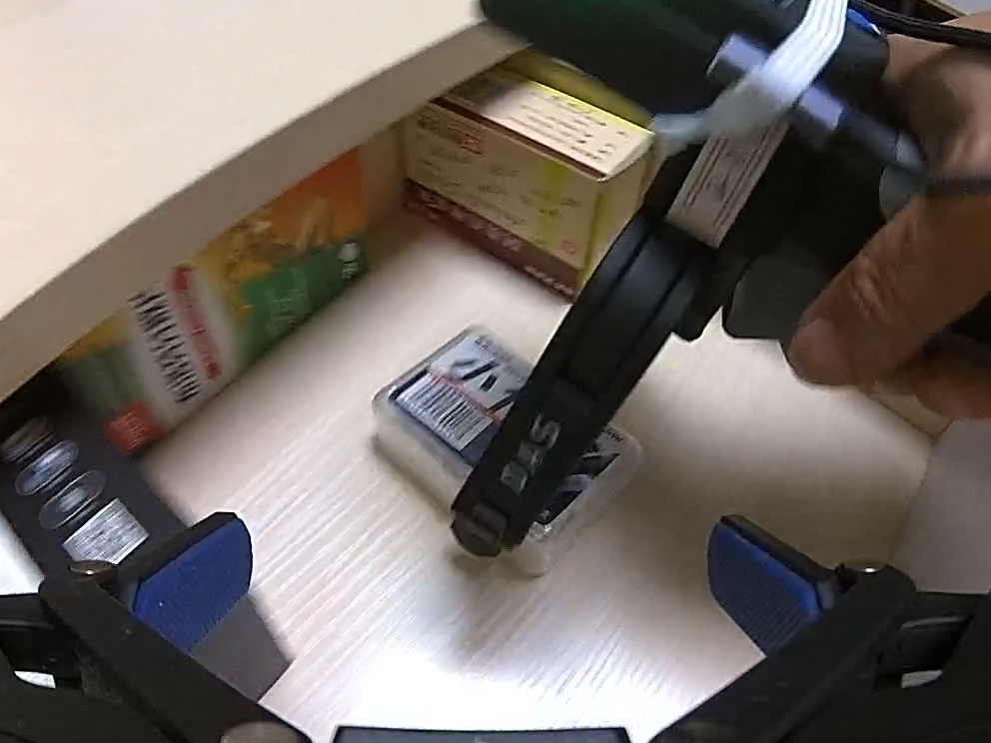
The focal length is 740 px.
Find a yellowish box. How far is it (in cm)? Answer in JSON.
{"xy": [515, 164], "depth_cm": 31.0}
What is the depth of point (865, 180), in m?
0.131
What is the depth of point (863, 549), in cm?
27.1
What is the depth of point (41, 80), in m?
0.244
